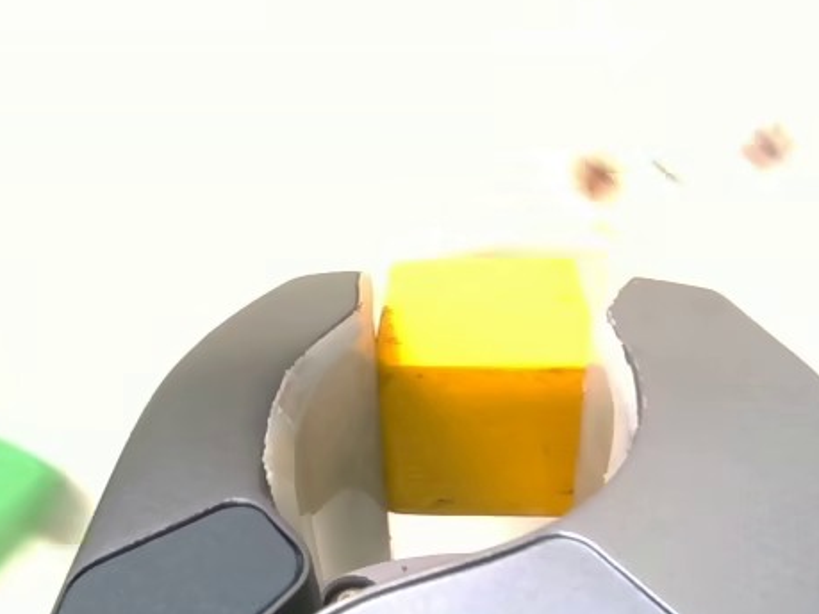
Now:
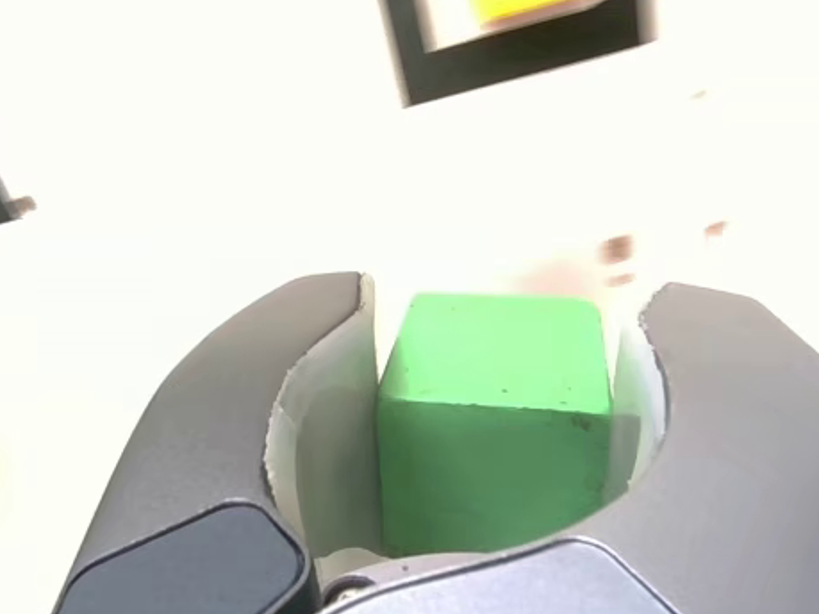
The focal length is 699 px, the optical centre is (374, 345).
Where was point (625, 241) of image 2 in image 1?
[601, 172]
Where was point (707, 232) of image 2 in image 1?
[752, 159]
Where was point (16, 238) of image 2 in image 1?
out of view
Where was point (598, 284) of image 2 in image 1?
[566, 240]
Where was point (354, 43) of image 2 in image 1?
out of view
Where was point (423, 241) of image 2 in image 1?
[293, 163]
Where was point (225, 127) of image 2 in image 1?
out of view
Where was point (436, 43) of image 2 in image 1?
out of view
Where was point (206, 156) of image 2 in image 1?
out of view
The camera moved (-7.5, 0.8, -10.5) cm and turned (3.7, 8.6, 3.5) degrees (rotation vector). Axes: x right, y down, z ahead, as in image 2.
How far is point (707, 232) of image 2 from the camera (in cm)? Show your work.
Match in image 1: (752, 159)
Lens distortion: small
With the camera's turn undone = (752, 159) rotated by (-3.7, -8.6, -3.5) degrees = (612, 199)
Shift in x = 612 − 707 = -95 px
Pixels from centre = 612 − 374 = 238 px
Depth = (focal length × move right − pixels from centre × move ahead) ÷ shift = (699 × (-7.5) − 238 × (-10.5)) ÷ (-95) = (-5242.5 − (-2499)) ÷ (-95) = -2743.5 ÷ (-95) = 28.9 cm
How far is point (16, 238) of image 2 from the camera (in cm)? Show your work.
Match in image 1: out of view, so can't triangulate
Depth by eye ≈ 30.3 cm
